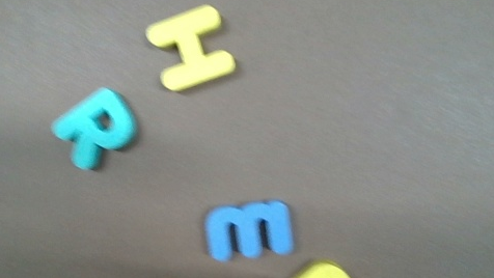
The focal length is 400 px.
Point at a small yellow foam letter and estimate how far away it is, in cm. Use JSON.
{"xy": [180, 31], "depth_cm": 17.3}
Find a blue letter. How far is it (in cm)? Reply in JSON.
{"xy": [247, 218], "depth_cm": 17.9}
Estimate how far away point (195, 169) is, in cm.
18.7
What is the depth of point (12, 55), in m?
0.191
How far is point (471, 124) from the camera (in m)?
0.174
